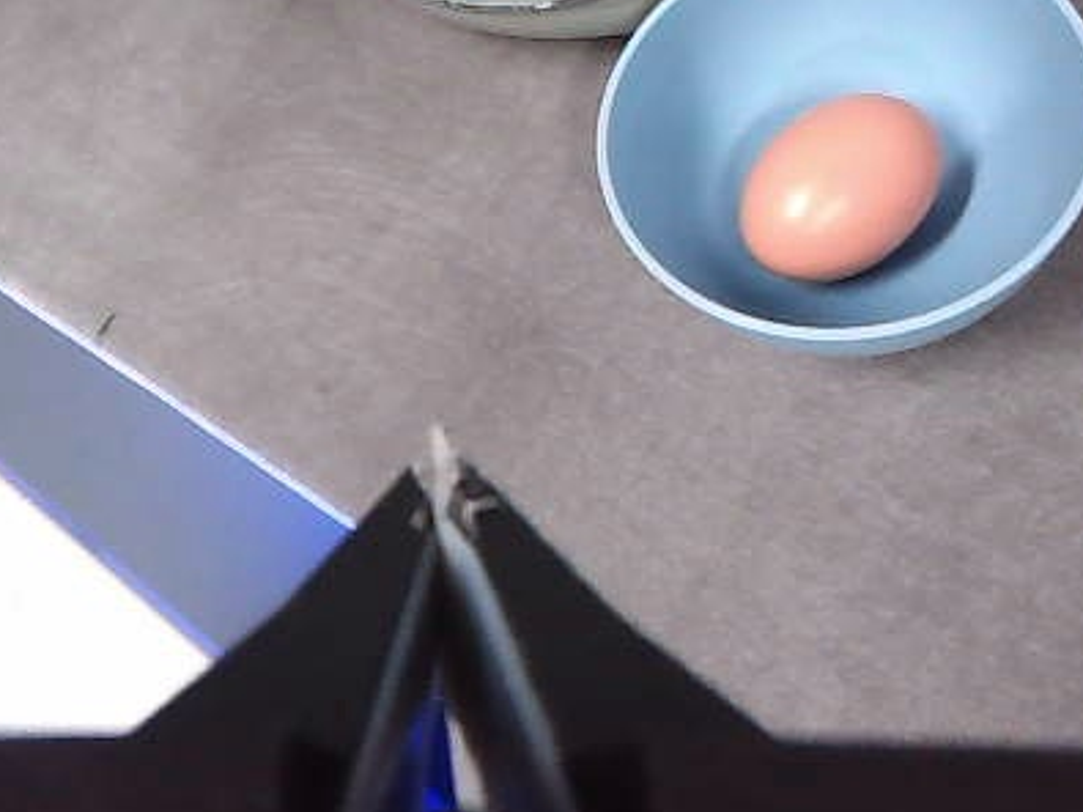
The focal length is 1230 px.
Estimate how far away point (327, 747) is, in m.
0.07
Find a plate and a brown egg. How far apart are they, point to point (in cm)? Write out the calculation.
Plate: at (667, 149), depth ≈ 35.2 cm
Brown egg: at (837, 190), depth ≈ 32.1 cm
Gap across the image ≈ 4.1 cm
Depth gap = 35.2 − 32.1 = 3.1 cm
Total distance = √(gap across the image² + depth gap²) = √(4.1² + 3.1²) = 5.1 cm
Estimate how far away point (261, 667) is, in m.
0.09
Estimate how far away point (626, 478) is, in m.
0.35
